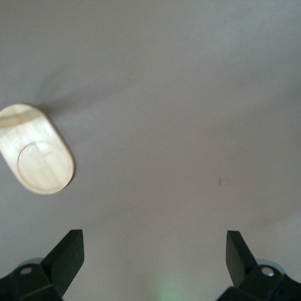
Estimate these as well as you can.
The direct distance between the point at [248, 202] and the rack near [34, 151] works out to 53.4 cm.
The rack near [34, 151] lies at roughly 58.1 cm from the camera.
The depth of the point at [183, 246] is 63.3 cm.
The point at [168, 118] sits 56.4 cm from the camera.
